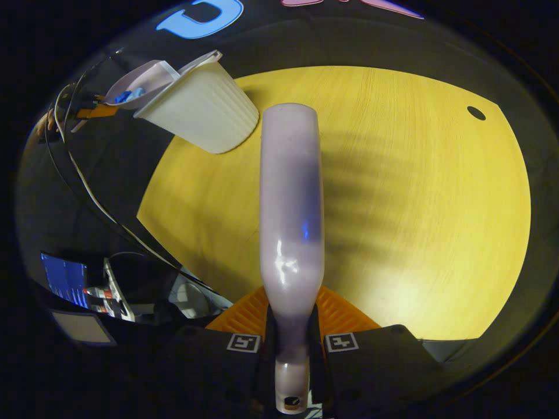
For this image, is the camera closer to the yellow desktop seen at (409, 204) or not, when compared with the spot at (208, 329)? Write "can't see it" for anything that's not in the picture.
no
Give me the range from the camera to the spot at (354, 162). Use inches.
9.9 inches
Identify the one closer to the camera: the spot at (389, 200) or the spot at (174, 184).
the spot at (389, 200)
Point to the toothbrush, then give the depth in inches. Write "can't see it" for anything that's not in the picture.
can't see it
